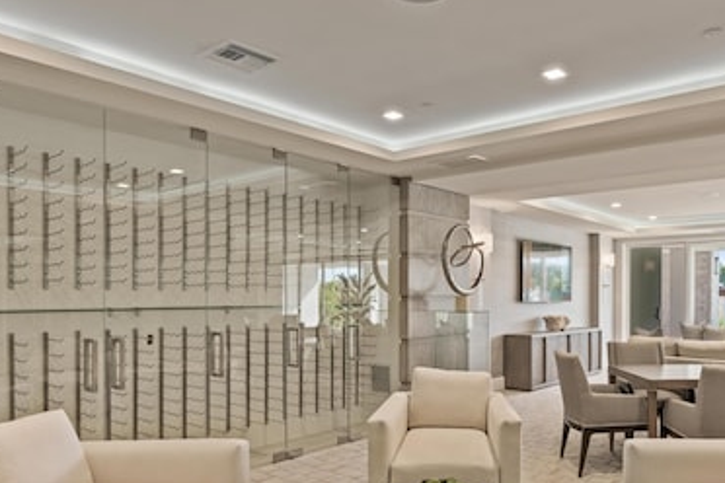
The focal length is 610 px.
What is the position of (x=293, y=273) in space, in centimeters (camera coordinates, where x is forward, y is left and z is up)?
(551, 58, -30)

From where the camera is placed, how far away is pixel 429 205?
6.64m

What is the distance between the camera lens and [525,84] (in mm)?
4061

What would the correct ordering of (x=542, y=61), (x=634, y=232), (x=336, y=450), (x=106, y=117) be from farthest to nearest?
(x=634, y=232)
(x=336, y=450)
(x=106, y=117)
(x=542, y=61)

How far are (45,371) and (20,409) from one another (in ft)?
0.87

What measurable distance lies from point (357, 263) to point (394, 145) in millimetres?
1221

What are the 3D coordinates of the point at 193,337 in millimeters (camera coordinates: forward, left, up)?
(4877, 1261, -754)

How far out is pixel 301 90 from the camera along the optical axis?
4426mm

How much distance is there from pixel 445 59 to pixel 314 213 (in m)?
2.35

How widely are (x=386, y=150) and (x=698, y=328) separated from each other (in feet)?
18.2

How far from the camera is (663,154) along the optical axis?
4.78m

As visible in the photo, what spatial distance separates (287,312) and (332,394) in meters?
0.92

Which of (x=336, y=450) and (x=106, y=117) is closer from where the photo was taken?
(x=106, y=117)

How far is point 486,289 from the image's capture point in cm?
800

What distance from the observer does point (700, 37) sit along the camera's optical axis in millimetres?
3189

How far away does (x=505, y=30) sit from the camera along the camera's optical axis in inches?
130

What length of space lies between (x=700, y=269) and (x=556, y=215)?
4176 millimetres

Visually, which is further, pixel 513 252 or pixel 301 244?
pixel 513 252

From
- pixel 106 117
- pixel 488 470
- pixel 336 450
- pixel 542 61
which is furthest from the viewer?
pixel 336 450

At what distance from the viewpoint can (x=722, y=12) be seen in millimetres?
2912

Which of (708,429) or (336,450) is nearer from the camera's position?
(708,429)

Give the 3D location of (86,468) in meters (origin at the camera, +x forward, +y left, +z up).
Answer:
(2.79, 1.18, -1.00)

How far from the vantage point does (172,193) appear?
4.85 meters
